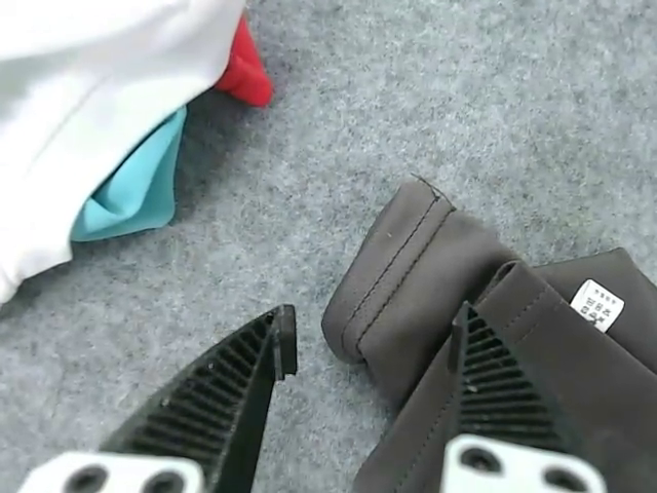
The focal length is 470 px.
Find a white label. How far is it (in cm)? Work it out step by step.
Pixel: (593, 302)
Edges: (579, 289), (616, 319)
Apparent size = √((616 - 579)² + (319 - 289)²) = 48 px
Real size ≈ 1.4 cm
Distance = focal length × real size / apparent size = 470 × 1.4 / 48 = 13.7 cm
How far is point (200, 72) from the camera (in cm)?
12.9
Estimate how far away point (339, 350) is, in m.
0.160
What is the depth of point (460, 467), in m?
0.073
